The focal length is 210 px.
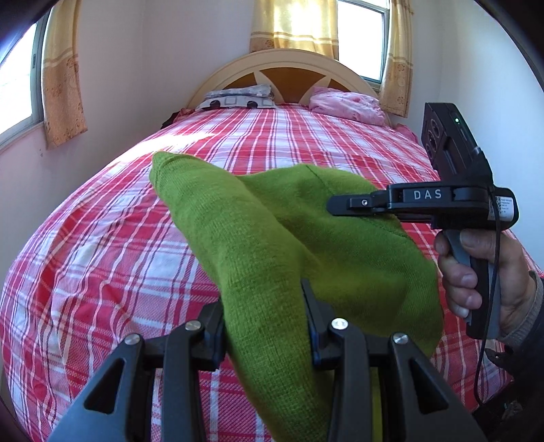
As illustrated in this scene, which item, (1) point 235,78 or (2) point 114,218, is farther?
(1) point 235,78

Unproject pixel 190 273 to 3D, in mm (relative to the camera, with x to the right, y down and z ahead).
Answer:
(-88, 47, 230)

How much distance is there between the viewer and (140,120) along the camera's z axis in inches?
60.40

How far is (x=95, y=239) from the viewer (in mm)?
263

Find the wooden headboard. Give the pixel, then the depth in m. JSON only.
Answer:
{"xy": [289, 65], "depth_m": 1.330}

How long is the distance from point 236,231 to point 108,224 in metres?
0.33

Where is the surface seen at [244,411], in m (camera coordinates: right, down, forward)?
(-0.018, 0.151, 0.128)

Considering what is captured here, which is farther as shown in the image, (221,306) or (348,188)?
(348,188)

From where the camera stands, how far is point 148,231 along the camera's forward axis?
287mm

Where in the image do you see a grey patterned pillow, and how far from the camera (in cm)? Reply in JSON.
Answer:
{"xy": [238, 97], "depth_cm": 130.1}

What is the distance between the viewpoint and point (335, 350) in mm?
65

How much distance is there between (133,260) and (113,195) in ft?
0.78

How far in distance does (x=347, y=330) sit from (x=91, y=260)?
33.7 centimetres

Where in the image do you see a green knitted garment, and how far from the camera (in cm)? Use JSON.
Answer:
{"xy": [272, 238], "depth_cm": 10.4}

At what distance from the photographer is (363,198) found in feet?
0.52

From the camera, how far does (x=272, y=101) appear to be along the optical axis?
53.30 inches

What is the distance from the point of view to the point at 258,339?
7.2 cm

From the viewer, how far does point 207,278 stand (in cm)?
22.6

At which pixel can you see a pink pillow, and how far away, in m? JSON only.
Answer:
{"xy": [347, 104], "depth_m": 1.208}

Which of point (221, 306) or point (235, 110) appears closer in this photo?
point (221, 306)

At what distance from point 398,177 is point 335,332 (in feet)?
1.93
